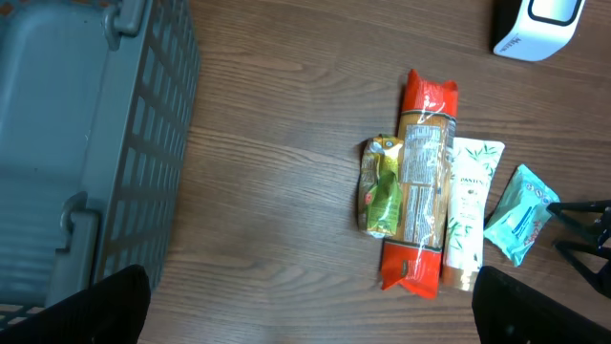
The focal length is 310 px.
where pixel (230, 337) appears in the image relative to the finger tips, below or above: below
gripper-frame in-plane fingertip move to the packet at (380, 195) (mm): right 92 / down 126
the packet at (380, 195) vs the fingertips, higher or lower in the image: higher
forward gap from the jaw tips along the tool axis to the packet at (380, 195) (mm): 268
